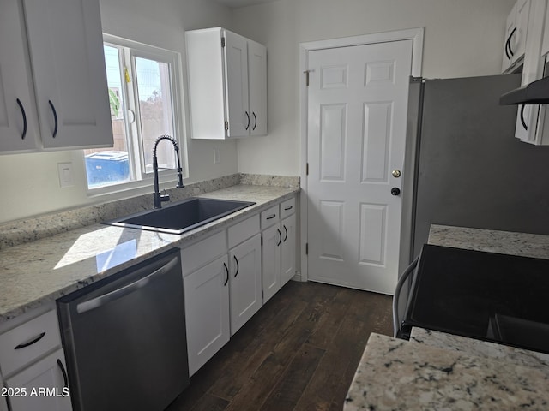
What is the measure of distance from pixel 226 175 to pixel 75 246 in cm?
179

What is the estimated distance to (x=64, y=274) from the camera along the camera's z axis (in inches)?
53.4

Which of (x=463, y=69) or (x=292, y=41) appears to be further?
(x=292, y=41)

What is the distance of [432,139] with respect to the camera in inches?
80.7

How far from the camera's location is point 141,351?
1.60 metres

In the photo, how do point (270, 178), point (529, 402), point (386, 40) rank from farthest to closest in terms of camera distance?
point (270, 178), point (386, 40), point (529, 402)

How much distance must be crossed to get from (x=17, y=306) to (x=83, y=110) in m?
0.90

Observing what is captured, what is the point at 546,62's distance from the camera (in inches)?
55.8

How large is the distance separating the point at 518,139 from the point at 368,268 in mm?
1665

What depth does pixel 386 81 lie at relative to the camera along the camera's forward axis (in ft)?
9.44

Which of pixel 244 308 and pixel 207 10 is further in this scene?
pixel 207 10

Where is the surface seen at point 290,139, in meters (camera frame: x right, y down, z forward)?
(0.14, -0.59, 3.31)

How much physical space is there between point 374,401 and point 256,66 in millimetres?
2892

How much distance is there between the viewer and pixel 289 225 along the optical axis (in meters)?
3.19

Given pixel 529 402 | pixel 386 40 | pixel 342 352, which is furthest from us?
pixel 386 40

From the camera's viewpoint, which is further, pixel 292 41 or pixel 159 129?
pixel 292 41

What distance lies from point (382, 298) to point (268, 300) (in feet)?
3.16

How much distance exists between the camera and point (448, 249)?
1.51m

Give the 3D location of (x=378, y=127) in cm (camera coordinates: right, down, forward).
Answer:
(83, -63, 297)

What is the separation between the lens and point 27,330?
118cm

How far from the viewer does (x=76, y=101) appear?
1614 millimetres

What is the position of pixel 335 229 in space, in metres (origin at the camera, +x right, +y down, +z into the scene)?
(0.54, 0.21, 3.28)

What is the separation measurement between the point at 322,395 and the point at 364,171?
176 cm
